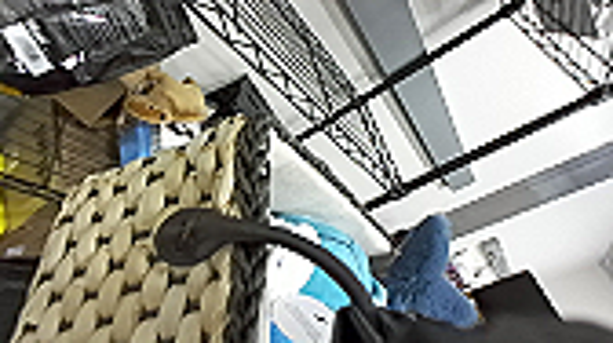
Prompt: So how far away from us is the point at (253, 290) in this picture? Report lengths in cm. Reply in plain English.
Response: The distance from the camera to the point at (253, 290) is 14 centimetres.

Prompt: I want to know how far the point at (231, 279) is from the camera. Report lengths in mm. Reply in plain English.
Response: The point at (231, 279) is at a depth of 141 millimetres.

